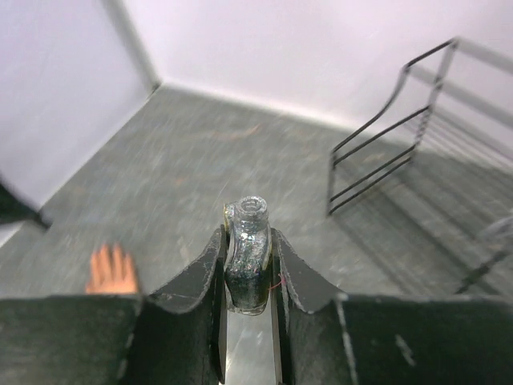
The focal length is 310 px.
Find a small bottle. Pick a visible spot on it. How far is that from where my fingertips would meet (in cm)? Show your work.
Where the fingertips would meet: pixel (251, 236), depth ≈ 14.9 cm
Small bottle: pixel (246, 216), depth ≈ 11.7 cm
Forward = object depth - fingertip depth = 11.7 - 14.9 = -3.2 cm
Right of the fingertips ≈ -0.1 cm
Down from the fingertips ≈ -1.2 cm
Distance = sqrt(forward^2 + right^2 + down^2) = sqrt((-3.2)^2 + (-0.1)^2 + (-1.2)^2) = 3.4 cm
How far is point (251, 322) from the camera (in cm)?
47.6
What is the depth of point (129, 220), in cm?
62.7
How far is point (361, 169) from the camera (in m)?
0.605
